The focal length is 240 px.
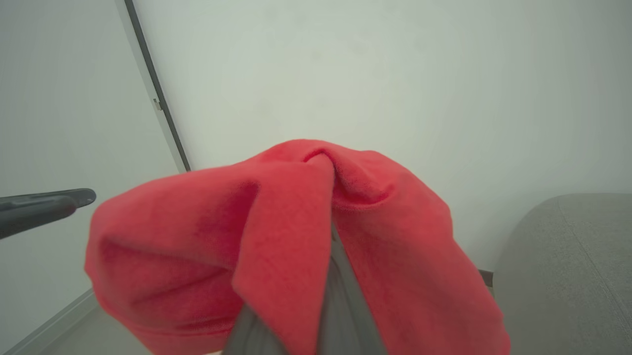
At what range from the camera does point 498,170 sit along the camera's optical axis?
46.9cm

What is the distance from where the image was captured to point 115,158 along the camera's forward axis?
0.66 m

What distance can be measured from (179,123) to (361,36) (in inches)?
26.89

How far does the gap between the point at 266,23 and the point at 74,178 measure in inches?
24.19

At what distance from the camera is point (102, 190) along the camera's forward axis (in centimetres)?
64.1

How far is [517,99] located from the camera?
0.40 m

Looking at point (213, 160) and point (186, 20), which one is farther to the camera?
point (213, 160)

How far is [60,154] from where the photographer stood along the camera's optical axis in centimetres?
54.6

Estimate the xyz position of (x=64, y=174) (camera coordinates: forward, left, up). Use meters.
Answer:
(0.557, 0.629, 0.052)

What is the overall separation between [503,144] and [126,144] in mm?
945

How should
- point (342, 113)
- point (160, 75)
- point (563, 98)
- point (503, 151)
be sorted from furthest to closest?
point (160, 75) → point (342, 113) → point (503, 151) → point (563, 98)

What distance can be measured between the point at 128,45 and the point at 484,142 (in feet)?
3.08

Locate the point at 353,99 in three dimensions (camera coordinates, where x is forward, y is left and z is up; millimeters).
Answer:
(535, -79, 214)

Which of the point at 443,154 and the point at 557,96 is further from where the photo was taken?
the point at 443,154

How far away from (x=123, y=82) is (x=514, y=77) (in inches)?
36.58

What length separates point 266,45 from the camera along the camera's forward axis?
0.56 meters

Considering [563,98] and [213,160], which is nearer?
[563,98]

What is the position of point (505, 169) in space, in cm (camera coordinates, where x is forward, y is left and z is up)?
(46.3, -36.8, 5.0)

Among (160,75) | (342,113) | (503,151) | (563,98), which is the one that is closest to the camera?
(563,98)

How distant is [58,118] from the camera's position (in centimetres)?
53.2

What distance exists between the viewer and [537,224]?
1.337 feet

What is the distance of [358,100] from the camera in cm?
53.2

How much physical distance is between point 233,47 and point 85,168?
0.50 meters
